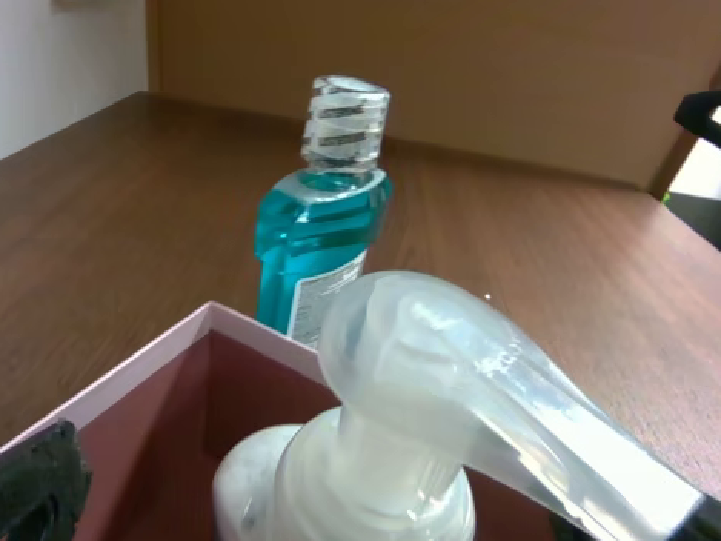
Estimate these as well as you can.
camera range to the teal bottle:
205 mm
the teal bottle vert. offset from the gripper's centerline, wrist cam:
up 5 mm
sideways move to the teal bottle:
right 4 mm
